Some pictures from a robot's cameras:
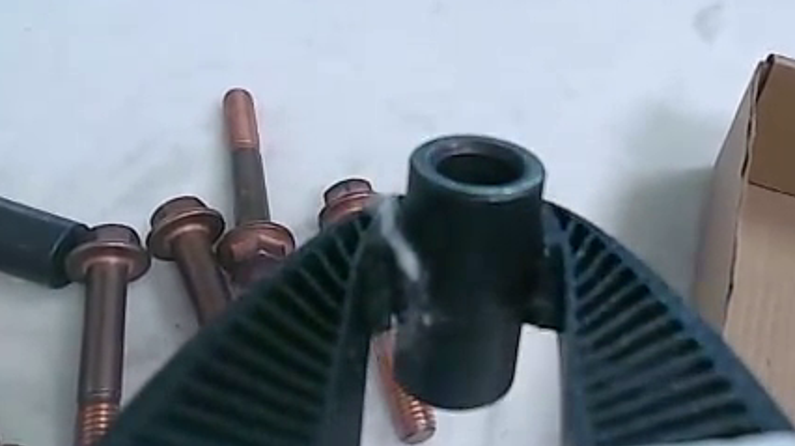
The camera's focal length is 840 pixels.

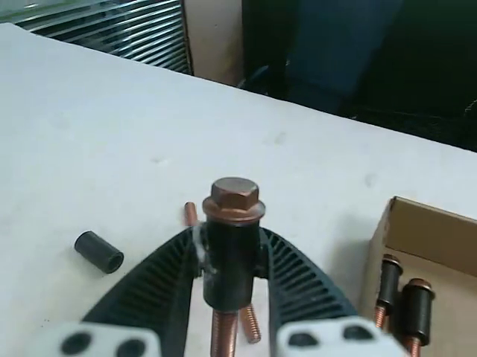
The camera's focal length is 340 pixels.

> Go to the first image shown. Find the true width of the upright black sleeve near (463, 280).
0.020 m
